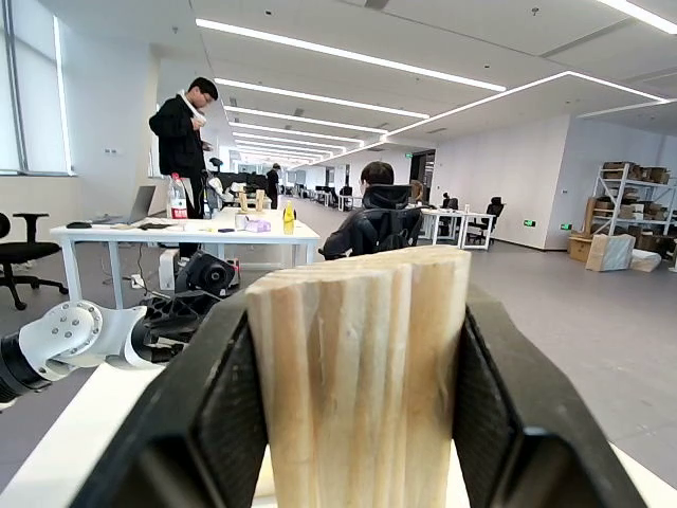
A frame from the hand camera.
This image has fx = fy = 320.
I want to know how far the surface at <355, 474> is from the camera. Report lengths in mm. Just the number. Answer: 75
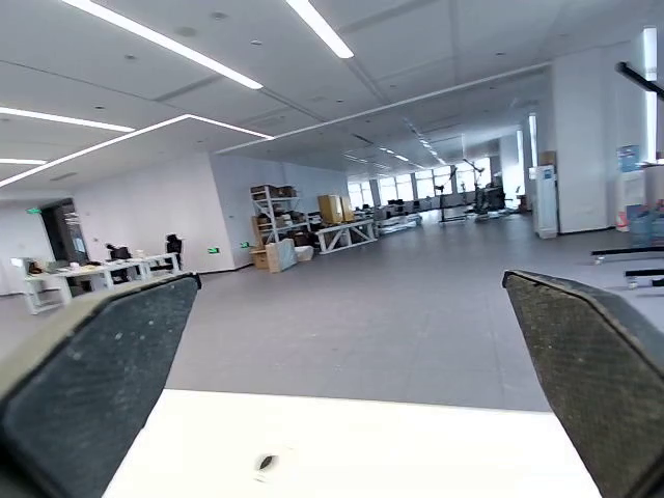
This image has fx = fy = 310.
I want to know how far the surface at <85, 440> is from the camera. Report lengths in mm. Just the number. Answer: 62
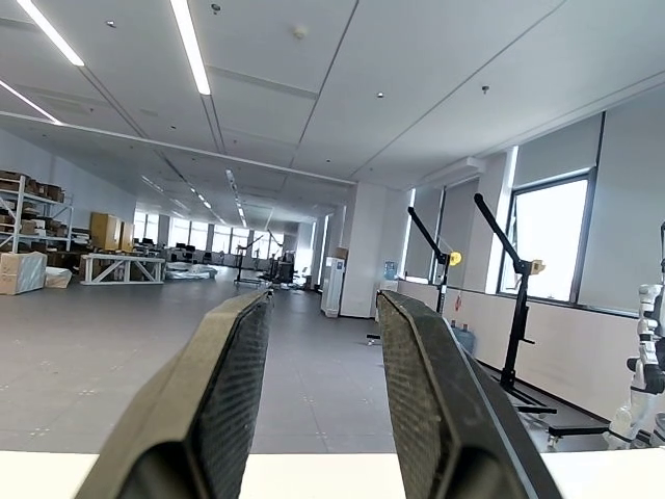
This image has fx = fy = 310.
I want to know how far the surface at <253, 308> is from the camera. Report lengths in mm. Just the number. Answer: 79
